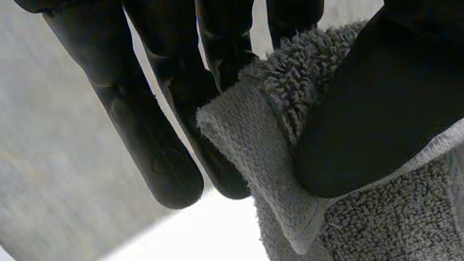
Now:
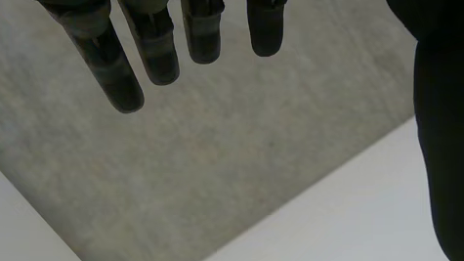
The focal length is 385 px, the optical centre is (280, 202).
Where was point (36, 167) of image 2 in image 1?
out of view
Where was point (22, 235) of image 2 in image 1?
out of view
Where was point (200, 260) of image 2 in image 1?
[127, 240]
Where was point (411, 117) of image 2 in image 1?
hidden
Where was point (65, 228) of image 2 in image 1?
out of view
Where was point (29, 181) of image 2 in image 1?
out of view
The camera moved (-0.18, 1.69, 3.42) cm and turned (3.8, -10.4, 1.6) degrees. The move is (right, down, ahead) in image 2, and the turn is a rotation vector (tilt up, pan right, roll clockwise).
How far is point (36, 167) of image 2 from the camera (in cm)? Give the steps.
Match in image 1: out of view, so can't triangulate
Estimated depth ≈ 57.3 cm
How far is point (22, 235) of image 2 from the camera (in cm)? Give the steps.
Match in image 1: out of view, so can't triangulate
Estimated depth ≈ 50.8 cm
